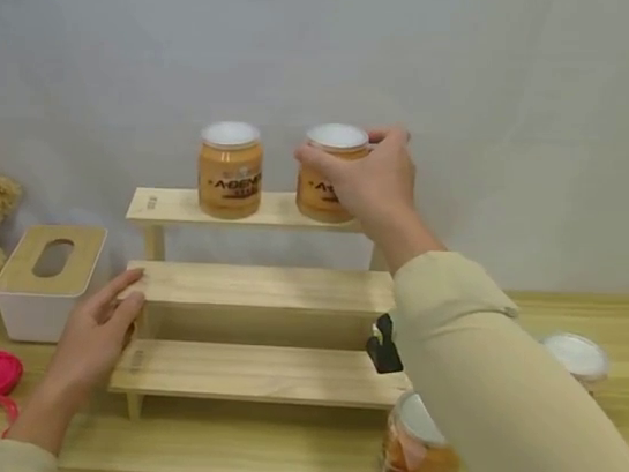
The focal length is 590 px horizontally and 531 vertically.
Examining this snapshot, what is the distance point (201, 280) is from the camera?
23.10 inches

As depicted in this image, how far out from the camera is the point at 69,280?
62.6 cm

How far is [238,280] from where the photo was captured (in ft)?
1.965

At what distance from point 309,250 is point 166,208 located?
234mm

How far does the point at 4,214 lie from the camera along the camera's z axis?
67.0cm

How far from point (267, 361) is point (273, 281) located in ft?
0.291

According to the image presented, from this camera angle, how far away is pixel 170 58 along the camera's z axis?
26.27 inches

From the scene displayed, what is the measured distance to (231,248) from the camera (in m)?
0.760

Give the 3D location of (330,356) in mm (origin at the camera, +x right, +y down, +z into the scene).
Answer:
(14, 136, 620)

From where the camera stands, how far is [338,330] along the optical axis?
681 mm

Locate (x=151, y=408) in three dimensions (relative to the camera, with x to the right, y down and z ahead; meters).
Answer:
(-0.160, 0.189, 0.570)

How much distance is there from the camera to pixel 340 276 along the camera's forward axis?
0.631 meters

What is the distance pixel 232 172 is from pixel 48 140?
295mm

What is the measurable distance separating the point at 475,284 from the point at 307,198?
0.221 meters

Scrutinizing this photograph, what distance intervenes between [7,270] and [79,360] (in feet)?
0.691

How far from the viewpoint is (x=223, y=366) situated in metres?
0.578

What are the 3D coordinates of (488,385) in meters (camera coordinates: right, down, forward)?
(0.092, 0.089, 0.348)
